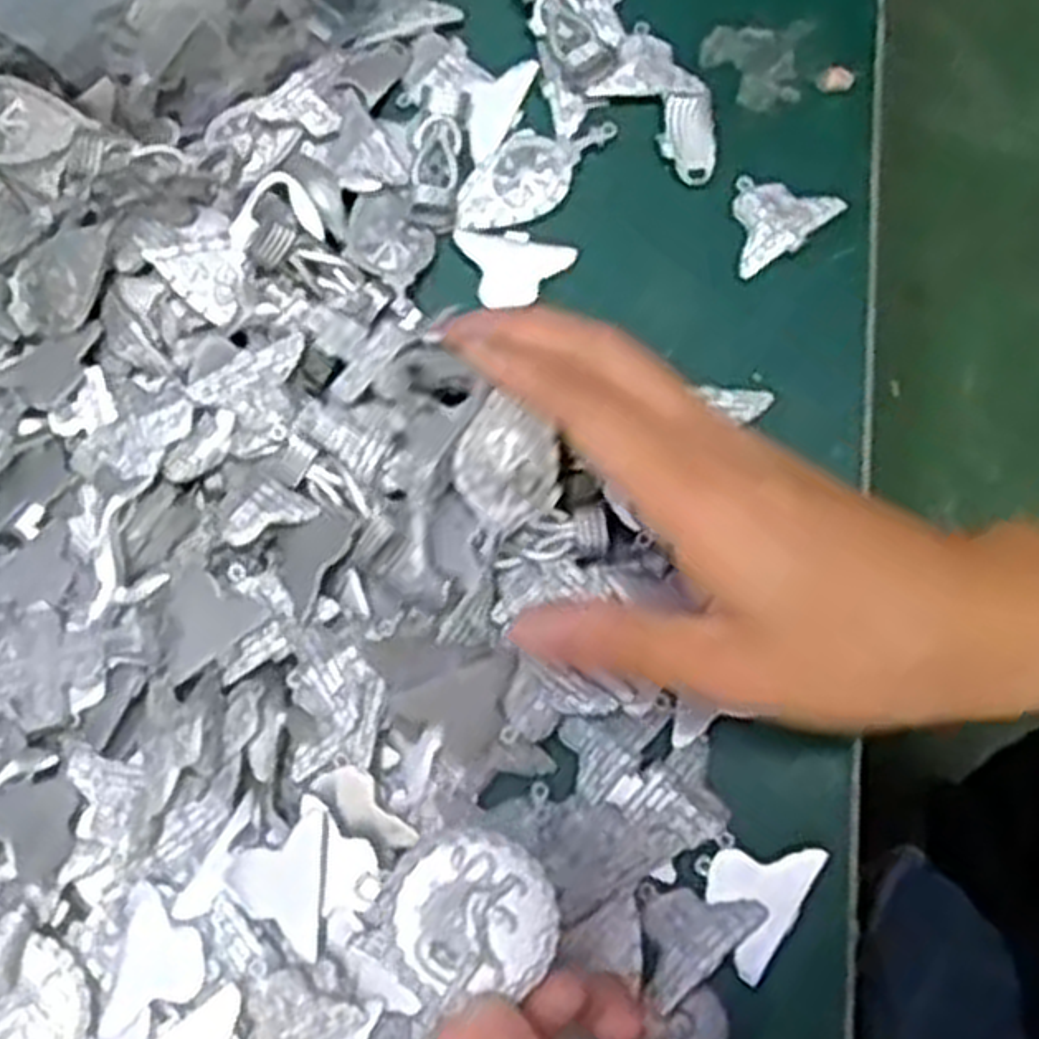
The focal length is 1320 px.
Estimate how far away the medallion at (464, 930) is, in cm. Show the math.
Edge pixels: (459, 831), (459, 1007)
Real span ≈ 3.8 cm
Span in the image = 1007 - 831 = 176 px
Depth = focal length * real span / span in the image = 1320 * 3.8 / 176 = 28.5 cm
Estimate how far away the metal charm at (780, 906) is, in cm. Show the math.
Edge pixels: (748, 854), (748, 986)
Real span ≈ 3.3 cm
Span in the image = 986 - 854 = 132 px
Depth = focal length * real span / span in the image = 1320 * 3.3 / 132 = 33.0 cm
